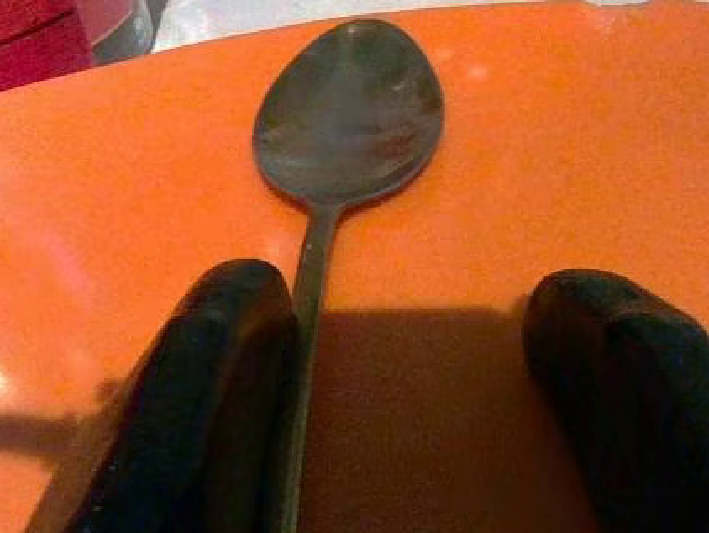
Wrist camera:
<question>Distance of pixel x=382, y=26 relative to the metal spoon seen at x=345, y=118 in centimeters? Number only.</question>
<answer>2.6</answer>
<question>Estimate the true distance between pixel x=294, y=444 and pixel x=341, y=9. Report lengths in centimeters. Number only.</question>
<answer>16.1</answer>
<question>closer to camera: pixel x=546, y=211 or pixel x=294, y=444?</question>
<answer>pixel x=294, y=444</answer>
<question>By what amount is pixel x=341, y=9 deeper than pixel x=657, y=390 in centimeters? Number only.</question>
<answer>14.7</answer>
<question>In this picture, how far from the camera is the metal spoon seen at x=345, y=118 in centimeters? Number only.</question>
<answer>13.3</answer>
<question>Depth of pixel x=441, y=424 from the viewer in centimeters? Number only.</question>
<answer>9.9</answer>
